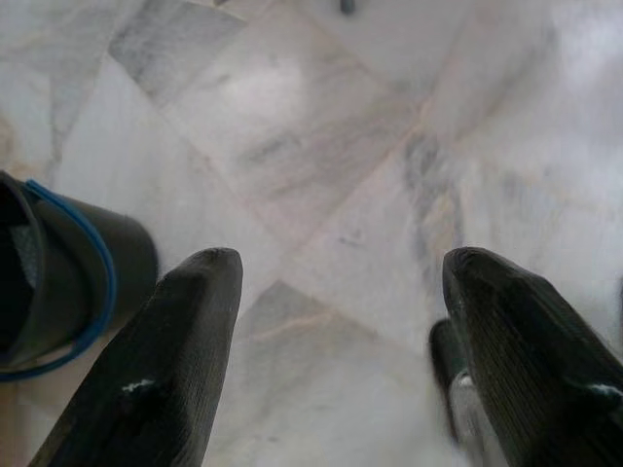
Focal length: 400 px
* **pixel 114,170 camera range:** 31.7in.
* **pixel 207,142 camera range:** 29.6in.
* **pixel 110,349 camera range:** 2.4in.
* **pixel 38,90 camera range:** 34.3in.
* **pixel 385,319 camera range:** 25.4in.
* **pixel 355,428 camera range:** 25.6in.
